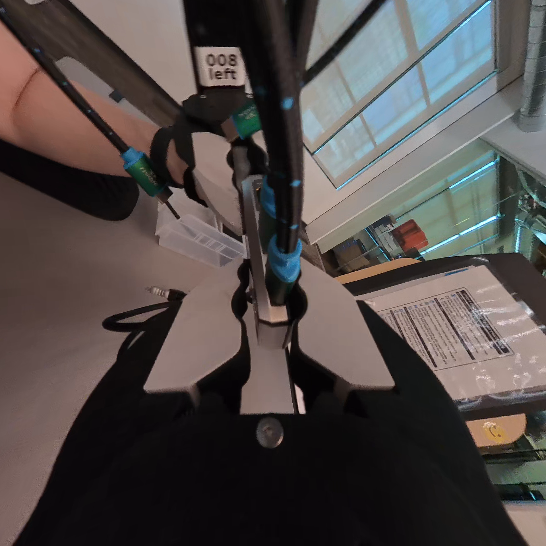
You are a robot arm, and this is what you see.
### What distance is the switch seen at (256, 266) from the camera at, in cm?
Approx. 11.0cm

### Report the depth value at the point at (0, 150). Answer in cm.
Approx. 27.6cm

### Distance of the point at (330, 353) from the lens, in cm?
Approx. 7.2cm

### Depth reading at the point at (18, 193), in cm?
Approx. 28.0cm

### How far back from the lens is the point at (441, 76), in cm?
Approx. 256.3cm

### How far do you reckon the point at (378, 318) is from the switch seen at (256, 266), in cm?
Approx. 5.7cm

